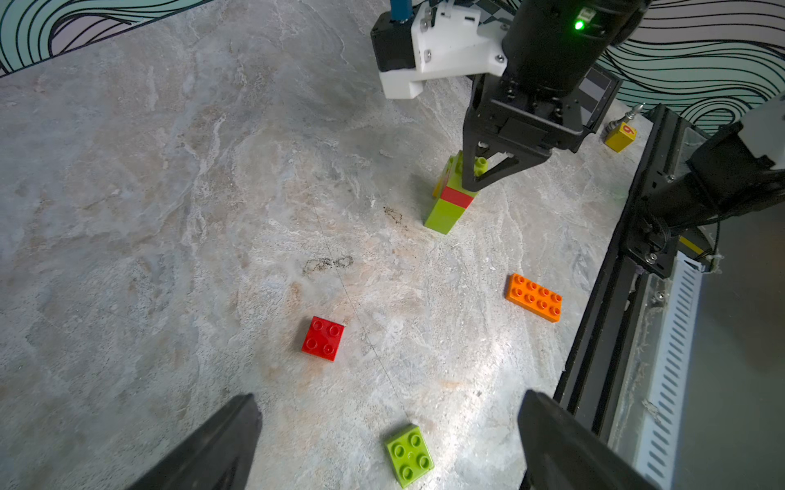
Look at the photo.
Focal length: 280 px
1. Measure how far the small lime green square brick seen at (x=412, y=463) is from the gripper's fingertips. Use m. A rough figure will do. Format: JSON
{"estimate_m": 0.19}
